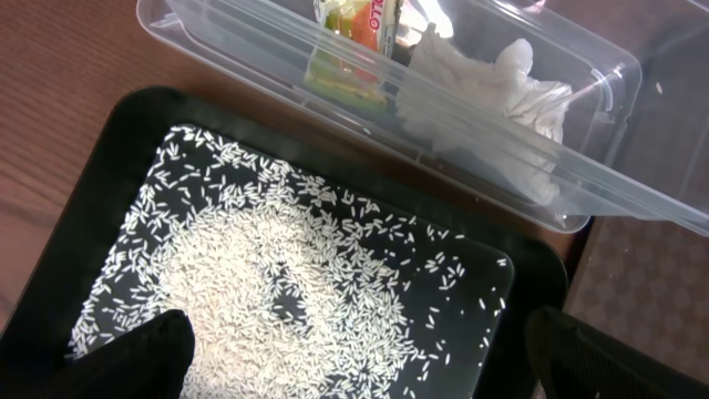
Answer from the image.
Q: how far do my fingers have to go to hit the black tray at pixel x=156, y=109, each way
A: 11.7 cm to the left / 2.8 cm up / 14.1 cm forward
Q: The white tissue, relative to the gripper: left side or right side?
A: Right
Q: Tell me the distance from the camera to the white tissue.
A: Around 21.5 cm
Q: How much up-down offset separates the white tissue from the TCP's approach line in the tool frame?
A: 3.9 cm up
